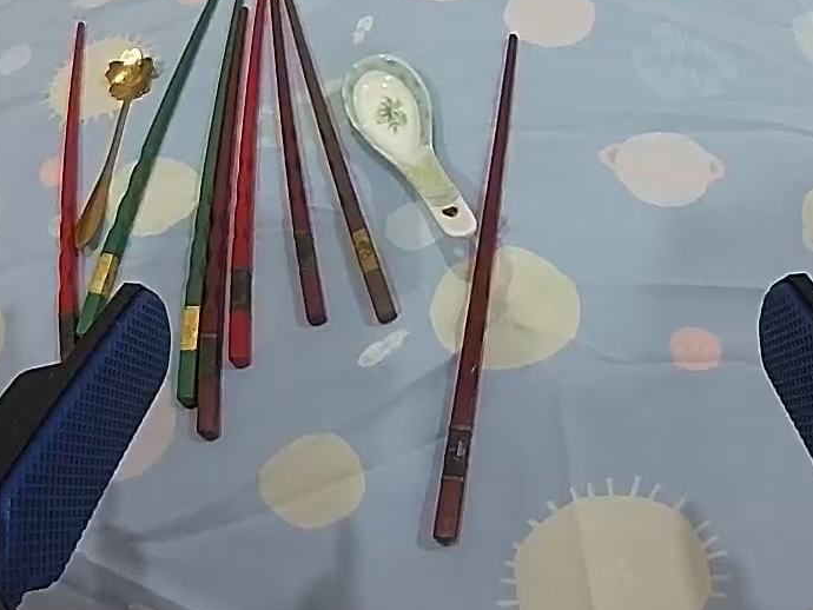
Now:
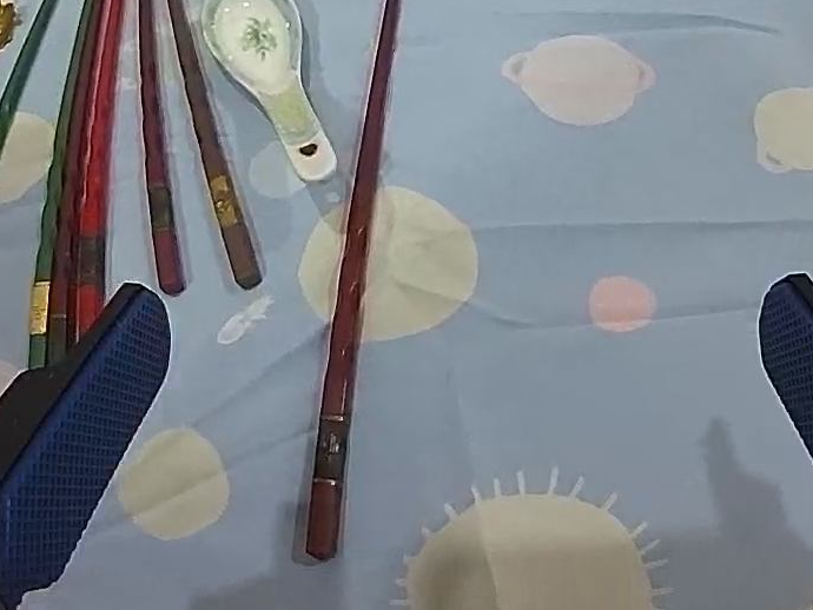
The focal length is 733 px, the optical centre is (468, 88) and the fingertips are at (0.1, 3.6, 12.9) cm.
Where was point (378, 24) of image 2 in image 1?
[495, 110]
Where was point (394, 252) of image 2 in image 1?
[512, 299]
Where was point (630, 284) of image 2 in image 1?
[703, 333]
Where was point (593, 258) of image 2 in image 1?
[673, 311]
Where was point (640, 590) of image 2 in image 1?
[702, 575]
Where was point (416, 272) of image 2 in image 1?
[530, 316]
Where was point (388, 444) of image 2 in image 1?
[503, 452]
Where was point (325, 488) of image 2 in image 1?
[452, 484]
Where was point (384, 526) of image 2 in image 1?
[498, 518]
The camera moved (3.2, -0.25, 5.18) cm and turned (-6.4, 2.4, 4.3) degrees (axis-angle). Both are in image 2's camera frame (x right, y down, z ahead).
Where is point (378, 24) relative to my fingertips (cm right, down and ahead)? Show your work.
Match in image 1: (495, 110)
Lens distortion: small
With the camera's turn undone = (495, 110) rotated by (6.4, -2.4, -4.3) degrees = (463, 27)
Disparity in x = 463 - 378 = 85 px
Pixels from centre = 463 - 468 = -5 px
Depth = (focal length · move right - pixels from centre · move ahead) / disparity = (733 · 3.2 - (-5) · 5.18) / 85 = (2345.6 - (-25.9)) / 85 = 2371.5 / 85 = 27.9 cm
Right of the camera = (x - centre x) · depth / focal length = (378 - 468) · 27.9 / 733 = -3.4 cm
Down from the camera = (y - centre y) · depth / focal length = (24 - 88) · 27.9 / 733 = -2.4 cm
Offset = (right, down, depth) - fingertips = (-3.4, -2.4, 27.9) - (0.1, 3.6, 12.9) = (-3.5, -6.0, 15.0) cm
Between the fingers? no
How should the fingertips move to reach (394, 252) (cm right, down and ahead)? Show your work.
Match in image 1: (512, 299)
Lens distortion: small
With the camera's turn undone = (512, 299) rotated by (6.4, -2.4, -4.3) degrees = (493, 210)
Disparity in x = 493 - 394 = 99 px
Pixels from centre = 493 - 468 = 25 px
Depth = (focal length · move right - pixels from centre · move ahead) / disparity = (733 · 3.2 - 25 · 5.18) / 99 = (2345.6 - 129.5) / 99 = 2216.1 / 99 = 22.4 cm
Right of the camera = (x - centre x) · depth / focal length = (394 - 468) · 22.4 / 733 = -2.3 cm
Down from the camera = (y - centre y) · depth / focal length = (252 - 88) · 22.4 / 733 = 5.0 cm
Offset = (right, down, depth) - fingertips = (-2.3, 5.0, 22.4) - (0.1, 3.6, 12.9) = (-2.4, 1.4, 9.5) cm
Between the fingers? no
